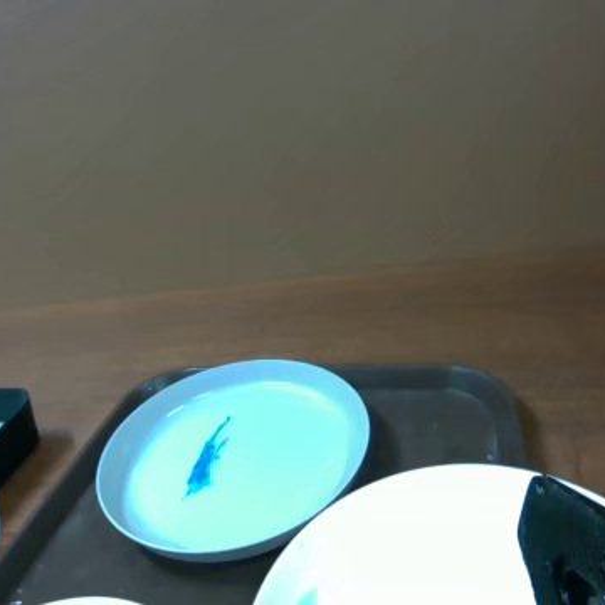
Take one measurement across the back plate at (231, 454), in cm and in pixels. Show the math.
Real span ≈ 17.9 cm
Edge pixels: (133, 539), (332, 374)
Apparent span = √((332 - 133)² + (539 - 374)²) = 259 px
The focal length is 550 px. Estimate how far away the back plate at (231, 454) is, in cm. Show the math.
Depth = focal length × real span / apparent span = 550 × 17.9 / 259 = 38.0 cm
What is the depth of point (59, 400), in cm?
50.8
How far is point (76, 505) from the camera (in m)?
0.371
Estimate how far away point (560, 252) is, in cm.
55.3
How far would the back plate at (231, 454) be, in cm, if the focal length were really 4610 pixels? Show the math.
Depth = focal length × real span / apparent span = 4610 × 17.9 / 259 = 318.6 cm
